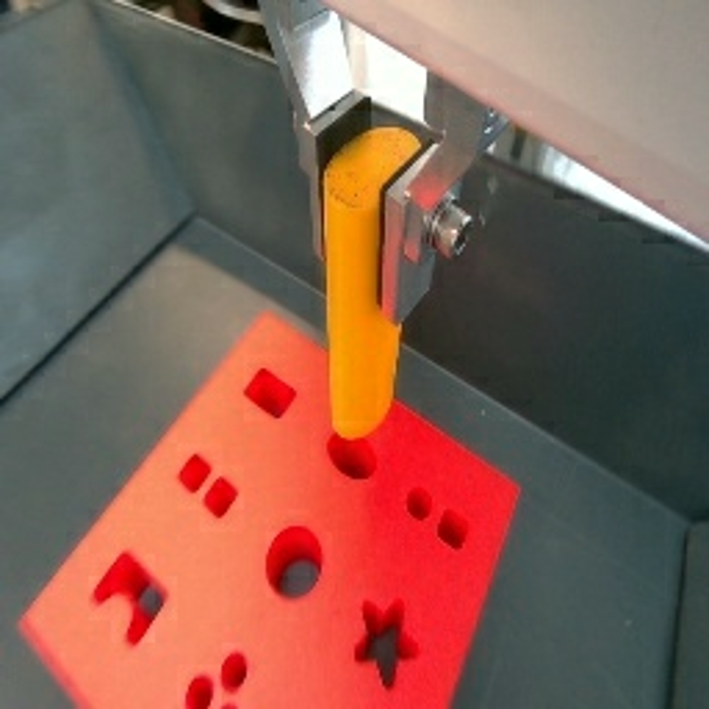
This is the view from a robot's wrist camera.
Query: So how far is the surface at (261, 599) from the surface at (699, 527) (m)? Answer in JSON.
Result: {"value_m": 0.324}
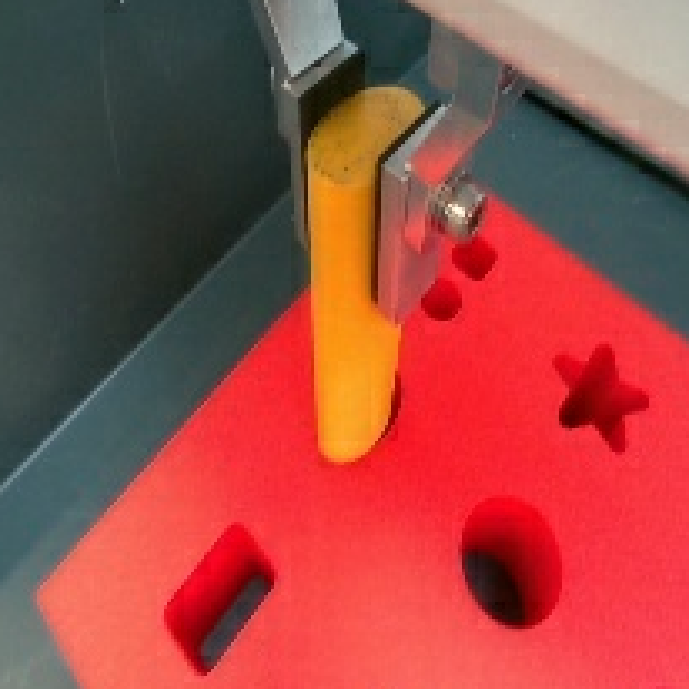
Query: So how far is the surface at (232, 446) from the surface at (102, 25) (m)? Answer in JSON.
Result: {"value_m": 0.148}
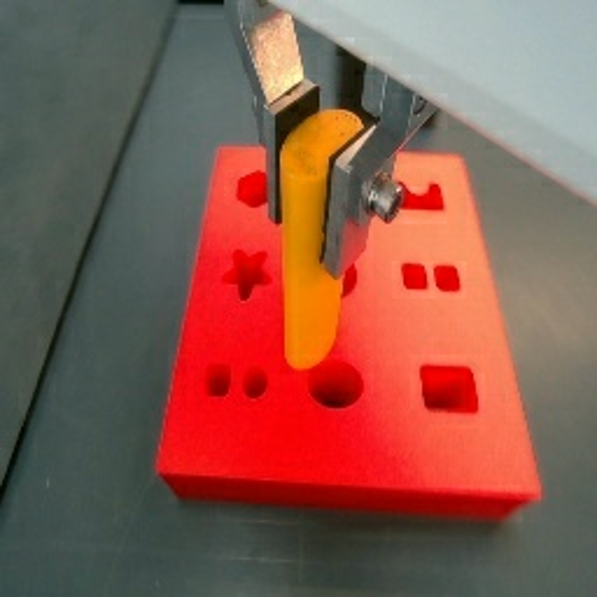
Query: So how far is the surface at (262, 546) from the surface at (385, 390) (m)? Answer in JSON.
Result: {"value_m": 0.114}
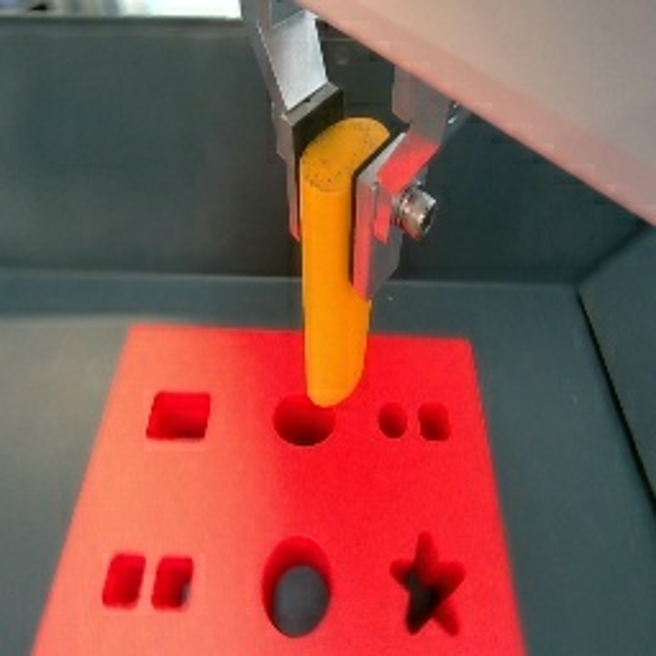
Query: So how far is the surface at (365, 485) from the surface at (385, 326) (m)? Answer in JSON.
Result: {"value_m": 0.131}
